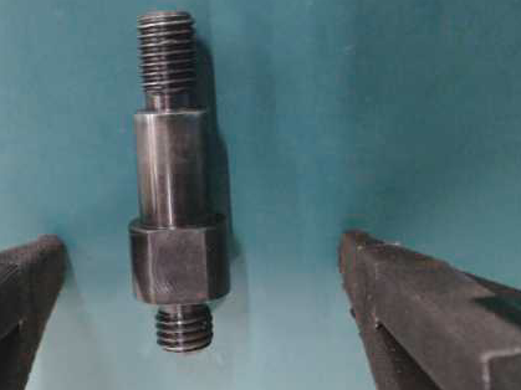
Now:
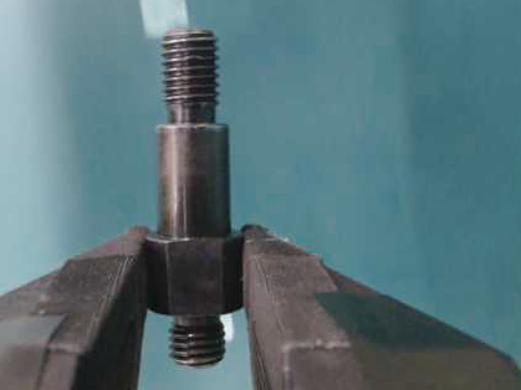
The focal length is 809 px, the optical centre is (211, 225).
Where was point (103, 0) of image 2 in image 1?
out of view
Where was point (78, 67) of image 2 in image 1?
out of view
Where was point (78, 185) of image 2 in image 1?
out of view
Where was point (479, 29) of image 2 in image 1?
out of view
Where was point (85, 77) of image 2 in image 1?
out of view
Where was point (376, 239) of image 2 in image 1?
[402, 70]
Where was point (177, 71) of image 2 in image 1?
moved
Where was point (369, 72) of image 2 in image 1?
out of view
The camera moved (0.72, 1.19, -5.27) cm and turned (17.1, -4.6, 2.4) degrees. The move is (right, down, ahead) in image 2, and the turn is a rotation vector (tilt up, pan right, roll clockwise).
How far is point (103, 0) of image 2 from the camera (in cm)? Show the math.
In image 1: out of view, so can't triangulate
Estimated depth ≈ 21.7 cm
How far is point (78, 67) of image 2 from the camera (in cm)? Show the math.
In image 1: out of view, so can't triangulate
Estimated depth ≈ 21.7 cm
